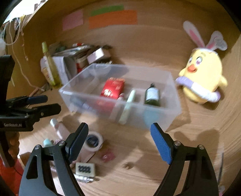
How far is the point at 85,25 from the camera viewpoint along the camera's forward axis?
0.30m

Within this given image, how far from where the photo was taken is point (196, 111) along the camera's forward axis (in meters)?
0.21

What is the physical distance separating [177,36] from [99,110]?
354 millimetres

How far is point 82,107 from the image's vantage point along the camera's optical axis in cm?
20.8

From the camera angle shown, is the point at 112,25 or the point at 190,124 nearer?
the point at 190,124

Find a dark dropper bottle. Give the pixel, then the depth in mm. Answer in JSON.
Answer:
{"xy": [152, 95], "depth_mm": 208}

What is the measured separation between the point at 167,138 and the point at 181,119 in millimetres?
165

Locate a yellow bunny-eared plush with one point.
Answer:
(203, 75)

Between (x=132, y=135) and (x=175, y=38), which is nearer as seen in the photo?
(x=132, y=135)

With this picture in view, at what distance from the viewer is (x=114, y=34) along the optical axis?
0.30 meters

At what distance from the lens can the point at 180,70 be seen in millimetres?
304

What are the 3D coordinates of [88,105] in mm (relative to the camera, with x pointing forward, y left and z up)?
(195, 66, -11)

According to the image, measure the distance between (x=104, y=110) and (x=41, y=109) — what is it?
0.395 feet

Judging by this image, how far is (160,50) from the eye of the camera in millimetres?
287

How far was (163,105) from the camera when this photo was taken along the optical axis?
235 millimetres

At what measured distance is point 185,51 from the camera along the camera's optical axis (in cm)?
24.8

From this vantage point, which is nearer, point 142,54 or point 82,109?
point 82,109

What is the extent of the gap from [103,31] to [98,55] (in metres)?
0.12

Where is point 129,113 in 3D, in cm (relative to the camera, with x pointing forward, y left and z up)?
(16.4, -2.0, -2.2)

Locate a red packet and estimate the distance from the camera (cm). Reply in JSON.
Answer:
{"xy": [112, 88], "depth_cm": 27.1}

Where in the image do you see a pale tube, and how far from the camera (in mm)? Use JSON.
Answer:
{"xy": [128, 103], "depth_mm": 148}

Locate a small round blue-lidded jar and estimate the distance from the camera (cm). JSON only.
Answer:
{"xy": [93, 141], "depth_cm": 16.4}

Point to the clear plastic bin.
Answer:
(168, 120)
